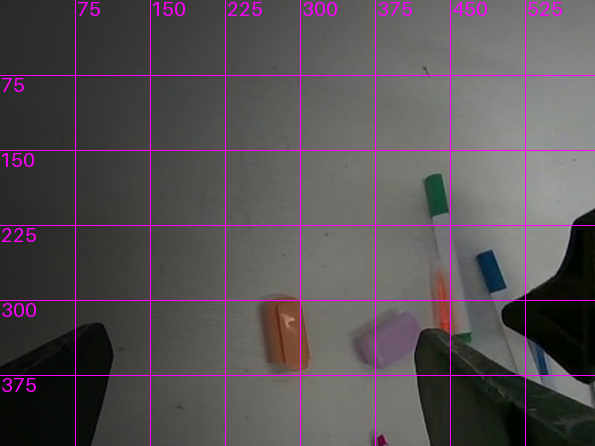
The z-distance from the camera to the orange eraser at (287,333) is 34 cm.
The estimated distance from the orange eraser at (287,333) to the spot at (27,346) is 15 cm.
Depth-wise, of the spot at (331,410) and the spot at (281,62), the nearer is the spot at (331,410).
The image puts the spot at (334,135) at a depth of 40 cm.
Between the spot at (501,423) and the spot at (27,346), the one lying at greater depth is the spot at (27,346).
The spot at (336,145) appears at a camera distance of 40 cm.
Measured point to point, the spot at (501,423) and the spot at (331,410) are 27 cm apart.
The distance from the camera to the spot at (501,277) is 41 cm.
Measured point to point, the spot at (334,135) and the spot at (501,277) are 16 cm apart.
